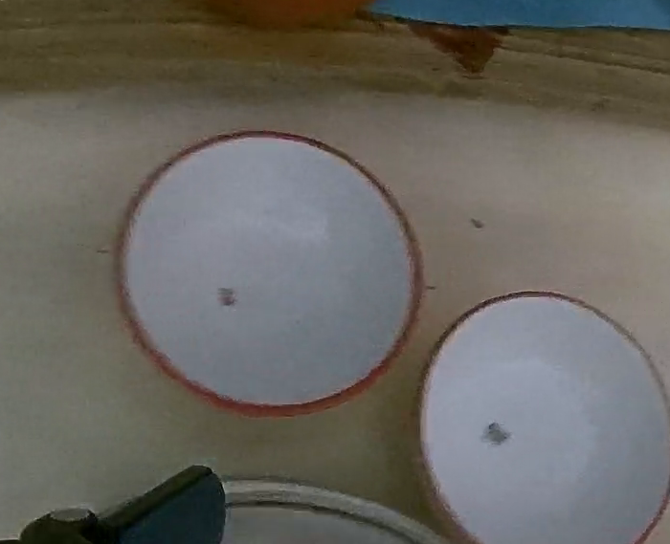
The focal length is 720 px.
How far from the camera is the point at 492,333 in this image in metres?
0.207

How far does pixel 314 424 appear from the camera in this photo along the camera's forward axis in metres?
0.211

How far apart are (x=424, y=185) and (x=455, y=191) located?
0.012 m

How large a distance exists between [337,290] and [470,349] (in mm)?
44

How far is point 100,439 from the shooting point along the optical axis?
0.195 m

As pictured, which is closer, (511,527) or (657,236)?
(511,527)

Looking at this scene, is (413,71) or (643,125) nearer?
(413,71)

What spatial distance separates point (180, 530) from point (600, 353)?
0.500ft

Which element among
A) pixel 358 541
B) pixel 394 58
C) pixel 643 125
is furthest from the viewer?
pixel 643 125

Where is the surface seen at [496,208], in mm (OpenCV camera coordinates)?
(59, -24, 256)

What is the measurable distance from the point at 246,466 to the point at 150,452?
0.028m

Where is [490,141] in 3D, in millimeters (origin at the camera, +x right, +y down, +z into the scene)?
(56, -48, 253)

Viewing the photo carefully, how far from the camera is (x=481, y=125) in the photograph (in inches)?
9.92

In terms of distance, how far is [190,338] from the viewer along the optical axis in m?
0.196

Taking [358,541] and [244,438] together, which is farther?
[244,438]

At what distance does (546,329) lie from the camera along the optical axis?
214 millimetres

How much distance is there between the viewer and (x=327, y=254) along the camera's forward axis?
0.217 m

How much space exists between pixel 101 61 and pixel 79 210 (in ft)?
0.184

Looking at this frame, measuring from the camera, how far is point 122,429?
19.8cm

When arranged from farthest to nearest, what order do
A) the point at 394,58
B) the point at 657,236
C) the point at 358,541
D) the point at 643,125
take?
the point at 657,236 > the point at 643,125 > the point at 394,58 > the point at 358,541

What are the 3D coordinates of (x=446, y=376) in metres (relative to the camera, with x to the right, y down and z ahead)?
(0.031, 0.029, 0.196)

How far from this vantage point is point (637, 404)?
0.211 m
